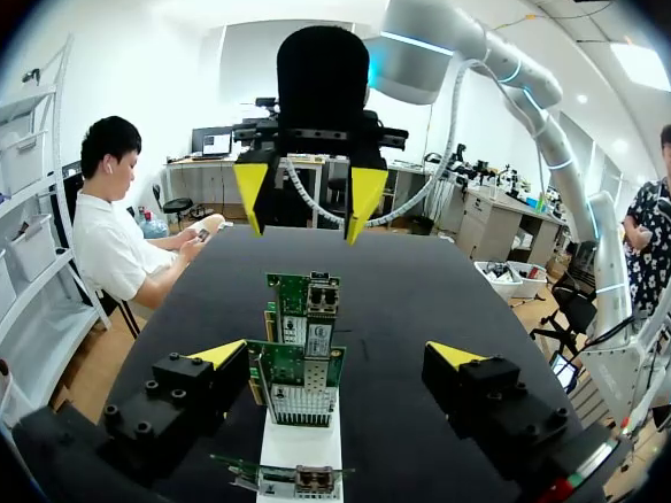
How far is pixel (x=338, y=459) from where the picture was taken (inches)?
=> 6.8 in
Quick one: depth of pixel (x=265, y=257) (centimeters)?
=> 51.1 cm
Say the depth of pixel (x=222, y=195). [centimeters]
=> 294.9 cm
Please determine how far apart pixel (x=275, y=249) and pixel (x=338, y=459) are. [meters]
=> 0.451 m
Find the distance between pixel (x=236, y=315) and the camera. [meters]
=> 0.349 m
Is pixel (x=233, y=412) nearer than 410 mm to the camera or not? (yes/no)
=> Yes
